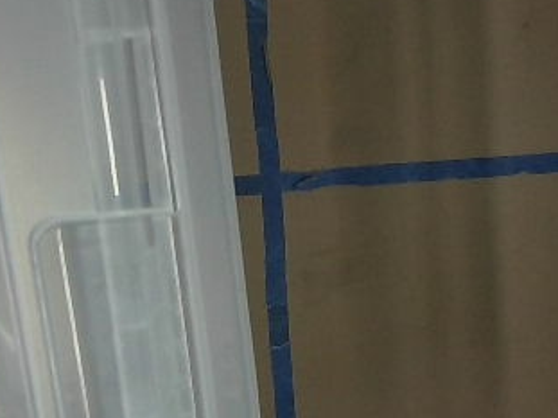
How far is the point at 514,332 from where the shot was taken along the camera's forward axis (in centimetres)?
42.5

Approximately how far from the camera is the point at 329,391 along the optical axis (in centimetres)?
43.0

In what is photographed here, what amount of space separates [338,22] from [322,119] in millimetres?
46

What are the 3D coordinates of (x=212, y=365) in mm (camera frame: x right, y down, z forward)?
(-19, 45, 245)

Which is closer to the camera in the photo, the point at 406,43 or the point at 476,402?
the point at 406,43

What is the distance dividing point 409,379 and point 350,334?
0.040 m

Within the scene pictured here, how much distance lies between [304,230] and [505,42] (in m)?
0.130

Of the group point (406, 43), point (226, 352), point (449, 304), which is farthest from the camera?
point (449, 304)

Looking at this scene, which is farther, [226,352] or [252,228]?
[252,228]

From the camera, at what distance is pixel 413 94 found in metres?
0.391

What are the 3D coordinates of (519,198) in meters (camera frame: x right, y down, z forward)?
(0.118, -0.005, 0.406)

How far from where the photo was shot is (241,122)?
0.392m

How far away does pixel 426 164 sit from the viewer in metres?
0.400

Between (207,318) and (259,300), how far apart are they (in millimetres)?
175

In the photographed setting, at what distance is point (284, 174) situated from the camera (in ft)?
1.309

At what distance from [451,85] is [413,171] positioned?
0.045 m

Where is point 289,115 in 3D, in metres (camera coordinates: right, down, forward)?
(0.005, -0.044, 0.391)

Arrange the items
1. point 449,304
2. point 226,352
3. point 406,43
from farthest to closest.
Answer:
point 449,304 > point 406,43 > point 226,352

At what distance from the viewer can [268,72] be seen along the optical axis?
385 millimetres

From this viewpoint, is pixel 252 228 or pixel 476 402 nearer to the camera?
pixel 252 228

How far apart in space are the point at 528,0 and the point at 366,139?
3.86 inches

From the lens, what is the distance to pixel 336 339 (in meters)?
0.423

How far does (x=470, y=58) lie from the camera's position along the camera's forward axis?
387mm
